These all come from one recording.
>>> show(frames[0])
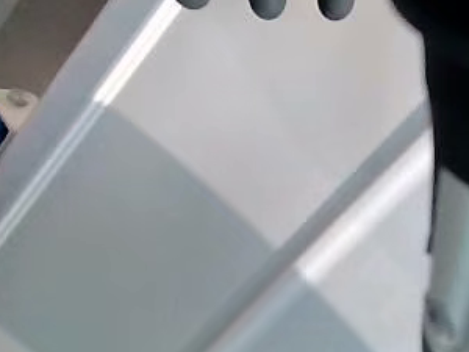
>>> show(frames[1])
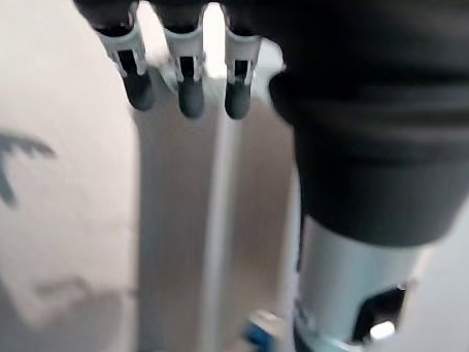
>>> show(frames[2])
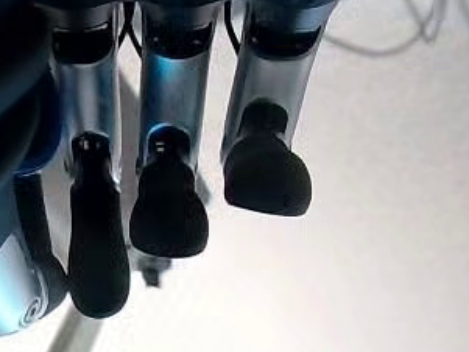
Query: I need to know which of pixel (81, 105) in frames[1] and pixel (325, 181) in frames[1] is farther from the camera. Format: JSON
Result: {"estimate": "pixel (81, 105) in frames[1]"}
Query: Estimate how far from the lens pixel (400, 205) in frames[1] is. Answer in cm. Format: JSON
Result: {"estimate_cm": 6.5}
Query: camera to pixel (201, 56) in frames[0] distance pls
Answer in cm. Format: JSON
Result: {"estimate_cm": 23.9}
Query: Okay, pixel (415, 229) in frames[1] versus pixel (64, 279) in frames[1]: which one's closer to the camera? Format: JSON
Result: {"estimate": "pixel (415, 229) in frames[1]"}
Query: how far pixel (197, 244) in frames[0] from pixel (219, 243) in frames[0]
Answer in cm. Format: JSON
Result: {"estimate_cm": 1.2}
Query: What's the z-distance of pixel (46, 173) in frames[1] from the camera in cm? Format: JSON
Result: {"estimate_cm": 56.7}
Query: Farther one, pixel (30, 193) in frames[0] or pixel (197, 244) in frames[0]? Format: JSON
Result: {"estimate": "pixel (30, 193) in frames[0]"}
